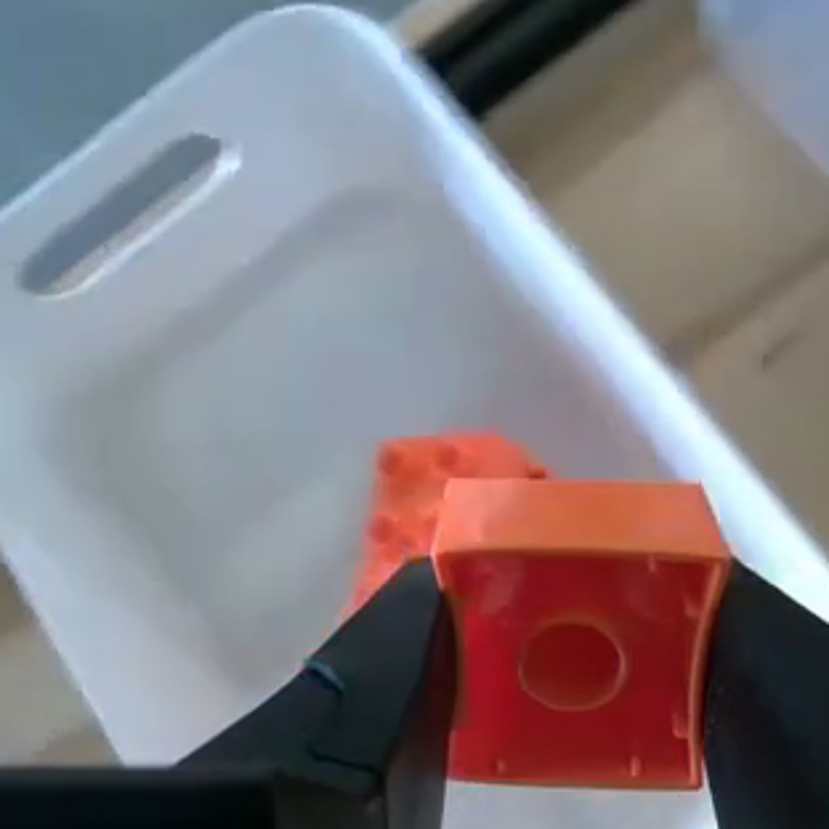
Q1. Scanning this image left to right, as in English, would you reach the small orange block at 583,564 before or after the centre?
A1. after

Q2. If the camera panned right, would the small orange block at 583,564's distance from the centre of the view grow?
A2. no

